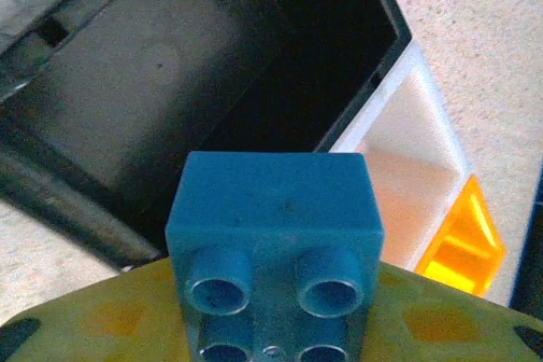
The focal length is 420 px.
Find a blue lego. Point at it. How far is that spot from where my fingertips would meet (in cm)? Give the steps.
Where the fingertips would meet: pixel (274, 278), depth: about 9.3 cm
Blue lego: pixel (274, 235), depth: about 5.9 cm
Ahead = object depth - fingertip depth = 5.9 - 9.3 = -3.4 cm
Right of the fingertips: about 0.0 cm
Down from the fingertips: about -1.9 cm
Distance = sqrt(ahead^2 + right^2 + down^2) = sqrt((-3.4)^2 + 0.0^2 + (-1.9)^2) = 3.9 cm
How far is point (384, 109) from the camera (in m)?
0.271
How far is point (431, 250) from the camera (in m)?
0.268
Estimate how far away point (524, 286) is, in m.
0.619
